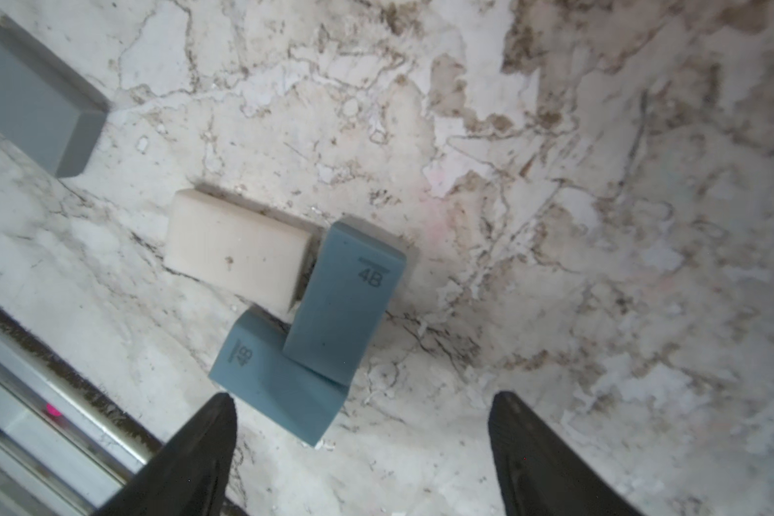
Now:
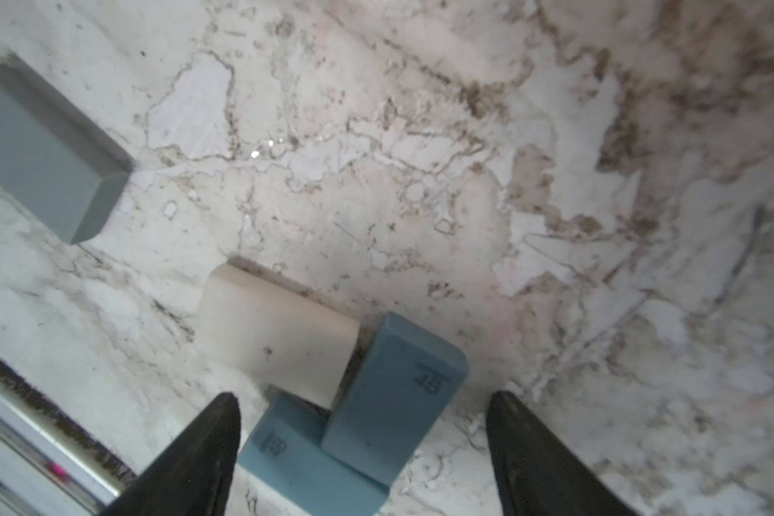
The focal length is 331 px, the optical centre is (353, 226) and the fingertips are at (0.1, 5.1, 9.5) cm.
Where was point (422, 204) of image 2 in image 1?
[358, 118]
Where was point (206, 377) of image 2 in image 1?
[181, 303]
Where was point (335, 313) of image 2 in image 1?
[289, 226]
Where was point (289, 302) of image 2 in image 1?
[247, 216]
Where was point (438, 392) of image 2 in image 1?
[380, 284]
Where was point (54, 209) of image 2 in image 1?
[41, 144]
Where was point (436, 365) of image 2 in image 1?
[376, 258]
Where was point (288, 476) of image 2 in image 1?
[255, 384]
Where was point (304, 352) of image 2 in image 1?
[261, 258]
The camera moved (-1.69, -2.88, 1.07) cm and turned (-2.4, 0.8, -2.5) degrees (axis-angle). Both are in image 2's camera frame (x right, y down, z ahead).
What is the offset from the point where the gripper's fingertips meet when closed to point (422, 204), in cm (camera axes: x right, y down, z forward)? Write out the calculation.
In image 1: (358, 118)
Lens distortion: small
With the camera's turn undone = (358, 118) rotated by (2.4, -0.8, 2.5) degrees = (358, 103)
Shift in y = 103 - 204 = -101 px
Pixels from centre = 103 - 226 = -123 px
Depth = (focal length · move down - pixels from centre · move ahead) / shift = (331 · (-2.88) - (-123) · 1.07) / (-101) = (-953.28 - (-131.61)) / (-101) = -821.67 / (-101) = 8.1 cm
Right of the camera = (x - centre x) · depth / focal length = (422 - 353) · 8.1 / 331 = 1.7 cm
Down from the camera = (y - centre y) · depth / focal length = (204 - 226) · 8.1 / 331 = -0.5 cm
From the fingertips = (right, down, depth) - fingertips = (1.7, -0.5, 8.1) - (0.1, 5.1, 9.5) = (1.6, -5.6, -1.4) cm
If I closed now, would that point be between the fingertips? no
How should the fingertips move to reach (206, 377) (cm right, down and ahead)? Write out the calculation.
In image 1: (181, 303)
Lens distortion: small
With the camera's turn undone = (181, 303) rotated by (2.4, -0.8, 2.5) degrees = (174, 281)
Shift in y = 281 - 377 = -96 px
Pixels from centre = 281 - 226 = 55 px
Depth = (focal length · move down - pixels from centre · move ahead) / shift = (331 · (-2.88) - 55 · 1.07) / (-96) = (-953.28 - 58.85) / (-96) = -1012.13 / (-96) = 10.5 cm
Right of the camera ≈ -4.7 cm
Down from the camera ≈ 4.5 cm
From the fingertips = (right, down, depth) - fingertips = (-4.7, 4.5, 10.5) - (0.1, 5.1, 9.5) = (-4.8, -0.6, 1.0) cm
If I closed now, would that point be between the fingertips? maybe
